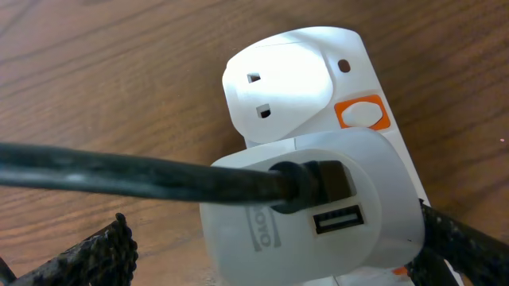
Query: If I'm looking through this camera, how far away is the white adapter at column 309, row 214?
Result: About 7.5 cm
Query: The white adapter at column 309, row 214 sits on which side of the fingers, left or right?
Result: Right
